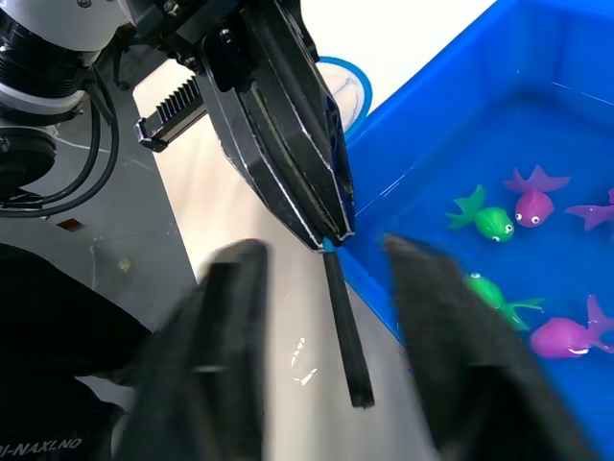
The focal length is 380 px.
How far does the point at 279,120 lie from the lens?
10.2 cm

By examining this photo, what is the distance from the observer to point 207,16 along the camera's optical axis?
0.347 ft

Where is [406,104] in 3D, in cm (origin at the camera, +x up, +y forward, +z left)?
(7.2, 21.9, -5.8)

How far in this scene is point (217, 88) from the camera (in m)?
0.110

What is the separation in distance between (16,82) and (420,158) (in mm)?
248

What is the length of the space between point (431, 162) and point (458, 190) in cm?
2.8

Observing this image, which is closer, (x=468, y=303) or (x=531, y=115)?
(x=468, y=303)

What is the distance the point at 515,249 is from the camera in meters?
0.207

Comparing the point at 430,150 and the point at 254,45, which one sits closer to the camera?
the point at 254,45

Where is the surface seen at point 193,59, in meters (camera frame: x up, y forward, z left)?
(0.053, 0.116, 0.036)

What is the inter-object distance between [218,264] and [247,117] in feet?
0.150

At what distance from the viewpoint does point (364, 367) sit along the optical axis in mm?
89

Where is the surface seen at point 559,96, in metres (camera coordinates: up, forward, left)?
(0.082, 0.232, -0.158)

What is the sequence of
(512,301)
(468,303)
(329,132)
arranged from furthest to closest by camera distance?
(512,301)
(329,132)
(468,303)

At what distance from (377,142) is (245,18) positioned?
0.439 feet

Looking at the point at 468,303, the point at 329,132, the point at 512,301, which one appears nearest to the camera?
the point at 468,303

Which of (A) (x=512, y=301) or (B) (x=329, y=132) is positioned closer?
(B) (x=329, y=132)

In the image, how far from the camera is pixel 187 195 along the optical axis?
421 mm

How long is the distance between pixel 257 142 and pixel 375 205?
16.4cm

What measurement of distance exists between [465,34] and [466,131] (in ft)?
0.198

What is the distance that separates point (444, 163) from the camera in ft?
0.814

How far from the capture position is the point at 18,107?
222mm

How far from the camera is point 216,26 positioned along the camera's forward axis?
4.25 inches
